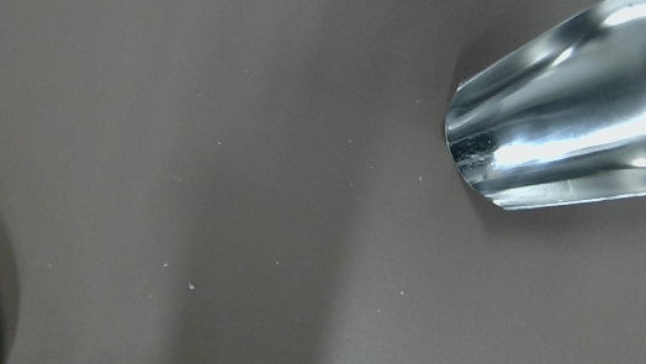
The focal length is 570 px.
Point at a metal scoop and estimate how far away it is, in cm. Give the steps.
Pixel: (575, 119)
Opposite edges: (562, 22), (584, 201)
Size in the image = √((584 − 562)² + (201 − 22)²) = 180 px
True size ≈ 9.1 cm
Distance from the camera = focal length × true size / size in the image = 570 × 9.1 / 180 = 28.8 cm
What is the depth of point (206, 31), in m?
0.332
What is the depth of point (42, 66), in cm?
34.3
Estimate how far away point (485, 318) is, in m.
0.305
